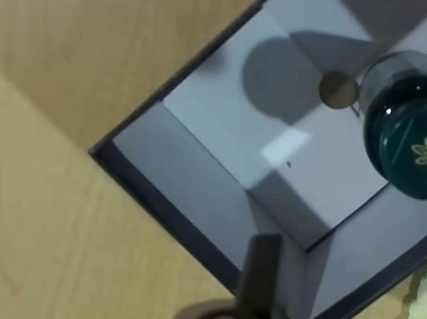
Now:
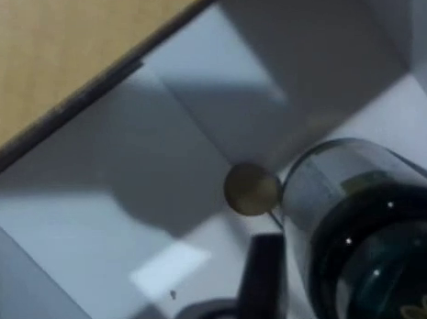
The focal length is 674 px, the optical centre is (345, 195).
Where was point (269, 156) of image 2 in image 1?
[349, 66]
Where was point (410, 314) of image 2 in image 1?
[417, 150]
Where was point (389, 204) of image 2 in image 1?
[417, 88]
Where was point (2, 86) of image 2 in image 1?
[175, 27]
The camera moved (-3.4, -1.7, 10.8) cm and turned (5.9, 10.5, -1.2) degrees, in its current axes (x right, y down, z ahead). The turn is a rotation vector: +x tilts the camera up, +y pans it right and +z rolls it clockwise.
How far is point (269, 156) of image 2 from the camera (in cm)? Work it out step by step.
Match in image 1: (349, 66)
Lens distortion: small
Corrected for the turn = (349, 66) rotated by (-5.9, -10.5, 1.2) degrees = (227, 134)
Parallax in x = 227 - 269 = -42 px
Pixels from centre = 227 - 345 = -118 px
Depth = (focal length × move right - pixels from centre × move ahead) / parallax = (674 × (-3.4) - (-118) × 10.8) / (-42) = (-2291.6 - (-1274.4)) / (-42) = -1017.2 / (-42) = 24.2 cm
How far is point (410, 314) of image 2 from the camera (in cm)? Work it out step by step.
Match in image 1: (417, 150)
Lens distortion: small
Corrected for the turn = (417, 150) rotated by (-5.9, -10.5, 1.2) degrees = (293, 220)
Parallax in x = 293 - 410 = -117 px
Pixels from centre = 293 - 345 = -52 px
Depth = (focal length × move right - pixels from centre × move ahead) / parallax = (674 × (-3.4) - (-52) × 10.8) / (-117) = (-2291.6 - (-561.6)) / (-117) = -1730 / (-117) = 14.8 cm
